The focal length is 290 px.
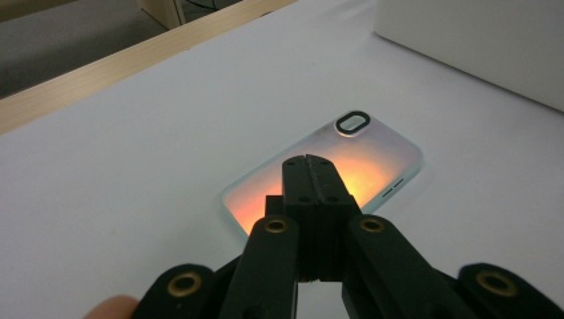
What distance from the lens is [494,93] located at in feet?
0.929

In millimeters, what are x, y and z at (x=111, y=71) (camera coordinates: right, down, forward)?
(-205, -106, 344)

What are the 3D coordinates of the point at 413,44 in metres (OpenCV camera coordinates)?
(0.144, -0.127, 0.316)

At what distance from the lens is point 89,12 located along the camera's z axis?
175.9 centimetres

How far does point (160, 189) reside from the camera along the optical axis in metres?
0.221

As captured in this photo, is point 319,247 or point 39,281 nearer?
point 319,247

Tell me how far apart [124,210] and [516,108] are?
35.2 cm

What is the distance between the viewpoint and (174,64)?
32.3cm

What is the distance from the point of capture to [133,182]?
0.738 feet

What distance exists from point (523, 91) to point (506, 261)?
0.558 ft

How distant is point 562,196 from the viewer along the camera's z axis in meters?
0.210

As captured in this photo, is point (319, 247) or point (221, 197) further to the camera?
point (221, 197)

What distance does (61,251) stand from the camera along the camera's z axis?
0.190m

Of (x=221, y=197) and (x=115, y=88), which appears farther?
(x=115, y=88)

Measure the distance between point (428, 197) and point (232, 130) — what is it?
0.556 feet

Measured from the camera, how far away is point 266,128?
0.860 feet

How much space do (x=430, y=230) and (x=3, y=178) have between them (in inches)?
12.76

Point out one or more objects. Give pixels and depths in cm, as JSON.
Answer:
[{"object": "white bin", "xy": [479, 40], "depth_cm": 26.5}, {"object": "iridescent phone case", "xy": [379, 156], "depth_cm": 23.9}]
